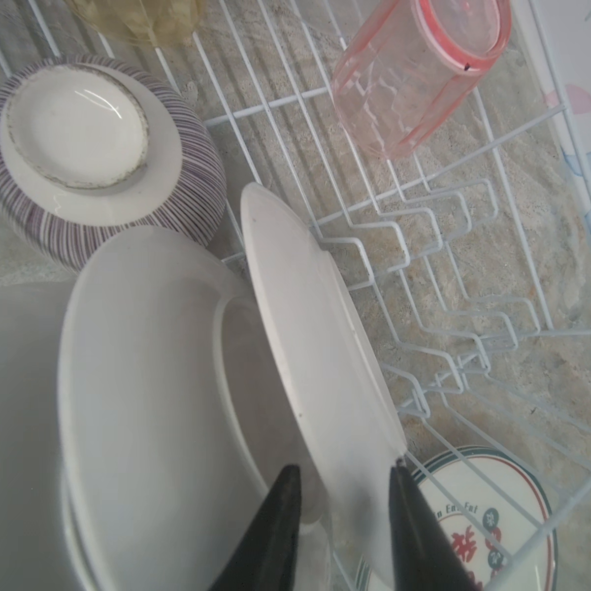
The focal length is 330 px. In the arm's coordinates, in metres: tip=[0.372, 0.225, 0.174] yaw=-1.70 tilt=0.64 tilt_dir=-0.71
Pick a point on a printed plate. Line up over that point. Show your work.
Printed plate: at (475, 491)
Going straight down, the gripper lands at: (341, 485)
Gap right in the picture ≈ 0.186 m
Gap up in the picture ≈ -0.100 m
Picture right, in the arm's axes = (cos(yaw), sin(yaw)) = (cos(-1.70), sin(-1.70)) = (-0.129, -0.992)
Picture up, in the arm's axes = (-sin(yaw), cos(yaw)) = (0.992, -0.129)
Move = gap right × picture right + gap up × picture up = 0.186 × (-0.129, -0.992) + (-0.100) × (0.992, -0.129) = (-0.123, -0.172) m
New position = tip + move = (0.372, 0.225) + (-0.123, -0.172) = (0.249, 0.053) m
Distance to move = √((-0.123)² + (-0.172)²) = 0.211 m
Lined up to begin with (within 0.02 m)? 0.211 ≥ 0.02, so no
